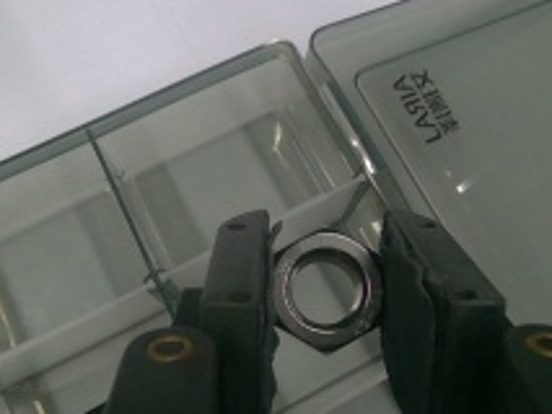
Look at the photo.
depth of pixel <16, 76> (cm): 21
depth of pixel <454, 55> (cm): 21
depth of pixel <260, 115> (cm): 20
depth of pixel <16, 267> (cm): 19
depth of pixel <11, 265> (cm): 19
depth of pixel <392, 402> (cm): 18
